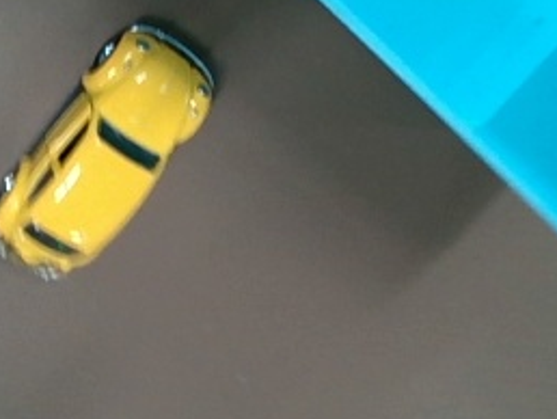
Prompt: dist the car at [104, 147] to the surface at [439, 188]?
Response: 17.0 cm

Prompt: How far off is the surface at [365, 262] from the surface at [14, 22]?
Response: 20.1 cm

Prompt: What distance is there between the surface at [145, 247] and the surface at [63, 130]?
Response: 7.5 cm

